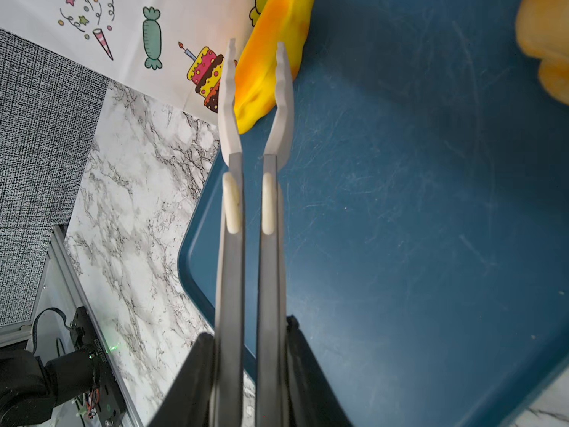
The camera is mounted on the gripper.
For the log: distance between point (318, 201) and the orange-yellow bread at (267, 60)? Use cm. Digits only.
11.2
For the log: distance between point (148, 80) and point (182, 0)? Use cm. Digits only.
6.0
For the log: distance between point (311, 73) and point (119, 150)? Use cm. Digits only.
35.0
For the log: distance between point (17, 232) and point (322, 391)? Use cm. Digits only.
72.7
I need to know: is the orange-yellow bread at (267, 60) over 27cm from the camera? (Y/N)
N
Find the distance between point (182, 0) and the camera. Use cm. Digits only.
17.5
